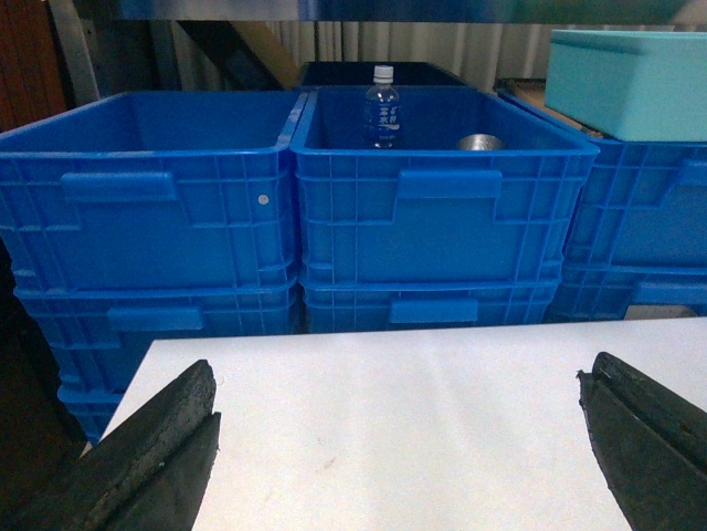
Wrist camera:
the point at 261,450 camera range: 389 mm.
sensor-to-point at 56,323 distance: 514 mm.
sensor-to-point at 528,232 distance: 500 mm.
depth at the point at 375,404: 437 mm.
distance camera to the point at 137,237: 464 mm.
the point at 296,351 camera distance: 500 mm.
